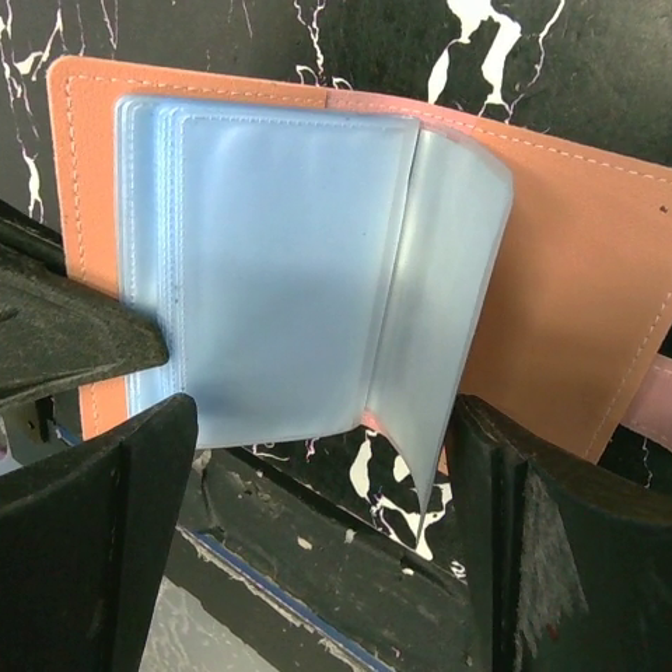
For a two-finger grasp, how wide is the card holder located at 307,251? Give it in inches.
3.2
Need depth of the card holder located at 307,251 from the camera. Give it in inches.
5.4
